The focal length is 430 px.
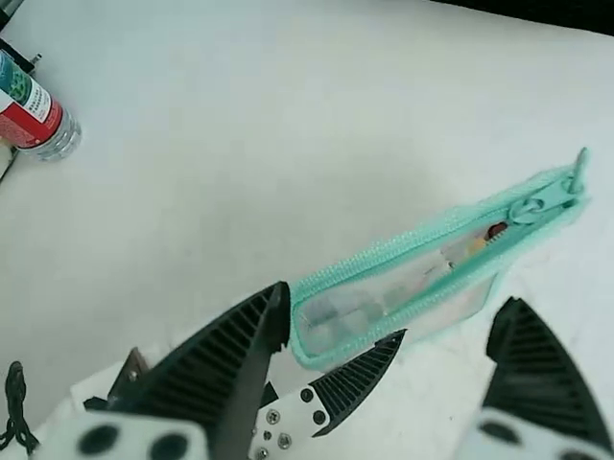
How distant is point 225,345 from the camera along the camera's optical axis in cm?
10.4

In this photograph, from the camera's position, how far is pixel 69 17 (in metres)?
0.568

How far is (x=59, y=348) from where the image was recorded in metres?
0.394

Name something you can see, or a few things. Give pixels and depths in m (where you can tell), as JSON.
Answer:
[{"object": "small bottle", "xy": [34, 117], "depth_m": 0.428}, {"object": "pouch", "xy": [413, 273]}]

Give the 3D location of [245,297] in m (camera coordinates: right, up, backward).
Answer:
(-0.063, -0.059, -0.378)

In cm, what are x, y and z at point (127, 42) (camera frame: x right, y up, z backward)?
(-23.1, 22.9, -52.8)

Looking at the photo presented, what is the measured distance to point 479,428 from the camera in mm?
78

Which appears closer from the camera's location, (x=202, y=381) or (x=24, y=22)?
(x=202, y=381)

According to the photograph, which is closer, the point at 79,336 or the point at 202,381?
the point at 202,381

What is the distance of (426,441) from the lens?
317mm

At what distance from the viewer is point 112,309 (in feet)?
1.305

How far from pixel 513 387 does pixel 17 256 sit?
1.608ft

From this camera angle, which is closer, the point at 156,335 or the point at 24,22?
the point at 156,335

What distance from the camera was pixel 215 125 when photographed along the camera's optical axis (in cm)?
45.6

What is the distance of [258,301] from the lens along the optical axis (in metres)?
0.122

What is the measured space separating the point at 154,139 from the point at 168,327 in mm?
204

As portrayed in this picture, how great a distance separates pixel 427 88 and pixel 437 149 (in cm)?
7.2

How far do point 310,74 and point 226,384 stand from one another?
418 mm
